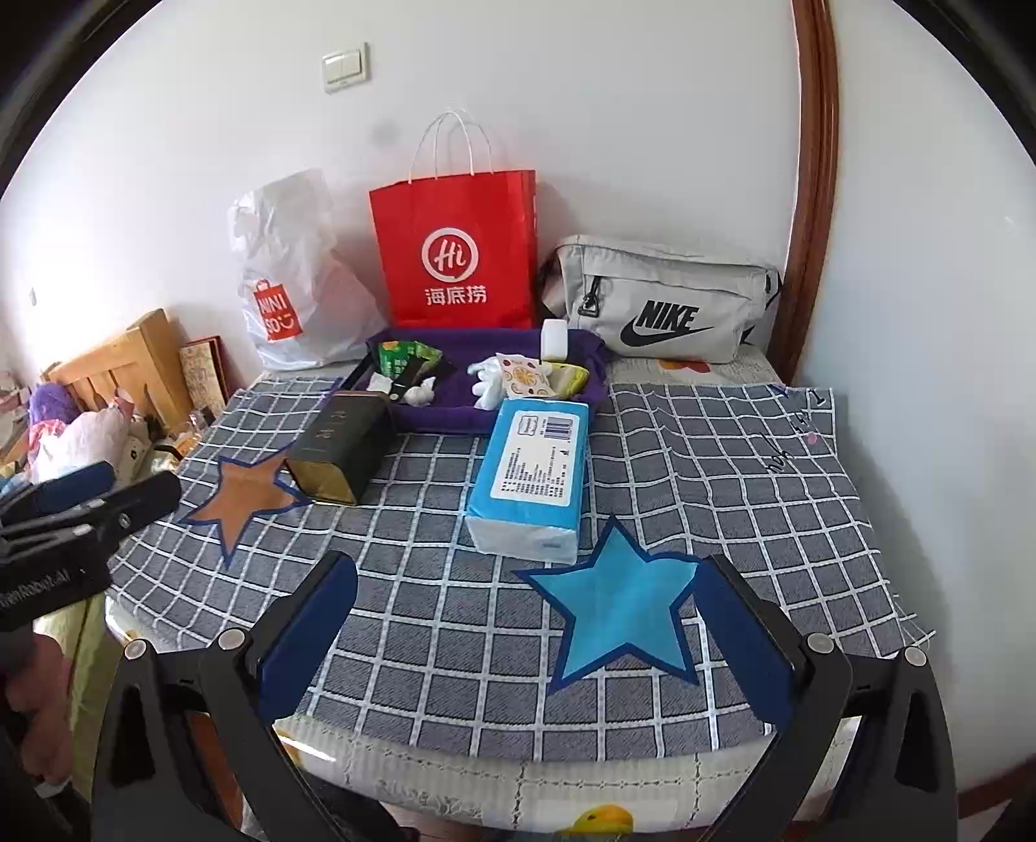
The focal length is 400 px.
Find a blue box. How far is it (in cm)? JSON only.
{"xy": [526, 495], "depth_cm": 31.7}
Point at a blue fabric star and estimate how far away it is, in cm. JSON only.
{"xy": [620, 600], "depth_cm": 29.6}
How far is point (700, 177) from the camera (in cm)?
51.8
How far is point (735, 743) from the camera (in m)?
0.196
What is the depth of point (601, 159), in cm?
51.9
